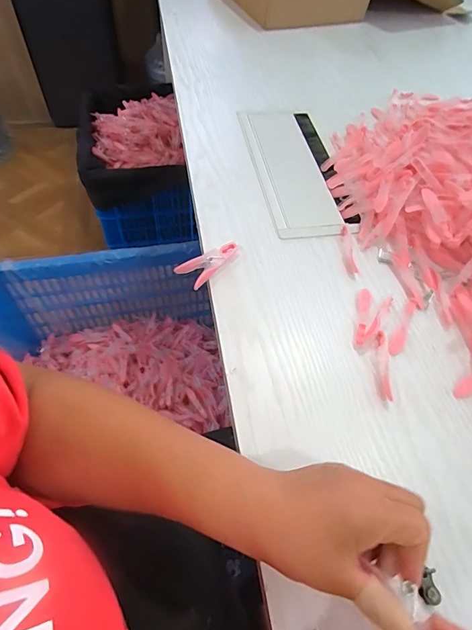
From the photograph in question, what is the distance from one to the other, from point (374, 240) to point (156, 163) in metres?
0.805

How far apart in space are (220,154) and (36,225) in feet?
3.946

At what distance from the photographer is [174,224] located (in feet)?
3.943

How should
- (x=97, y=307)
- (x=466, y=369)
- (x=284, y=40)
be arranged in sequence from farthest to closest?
(x=97, y=307) → (x=284, y=40) → (x=466, y=369)

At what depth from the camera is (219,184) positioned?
0.523m

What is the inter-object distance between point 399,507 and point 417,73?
0.847 meters

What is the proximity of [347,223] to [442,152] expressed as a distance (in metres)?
0.163

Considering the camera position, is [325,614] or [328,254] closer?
[325,614]

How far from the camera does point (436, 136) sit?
54.0 centimetres

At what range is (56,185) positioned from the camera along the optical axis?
5.078 ft

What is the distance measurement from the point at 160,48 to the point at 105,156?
48.9cm

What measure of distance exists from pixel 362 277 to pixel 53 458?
0.349 metres

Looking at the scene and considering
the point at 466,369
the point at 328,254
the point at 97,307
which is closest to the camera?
the point at 466,369

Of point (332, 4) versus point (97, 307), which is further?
point (97, 307)

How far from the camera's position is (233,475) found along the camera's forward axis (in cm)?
26.7

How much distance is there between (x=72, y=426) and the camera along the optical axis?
0.936 ft

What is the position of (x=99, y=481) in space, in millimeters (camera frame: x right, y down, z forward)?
(-95, 116, 282)

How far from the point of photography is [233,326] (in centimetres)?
41.2

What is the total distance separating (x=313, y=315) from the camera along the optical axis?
42.1 centimetres

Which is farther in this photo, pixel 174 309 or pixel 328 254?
pixel 174 309

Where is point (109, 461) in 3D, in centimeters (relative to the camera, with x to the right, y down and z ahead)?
(-8.6, 10.0, 27.6)

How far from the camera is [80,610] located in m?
0.220

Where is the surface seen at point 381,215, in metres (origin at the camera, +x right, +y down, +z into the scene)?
(0.180, -0.124, 0.479)
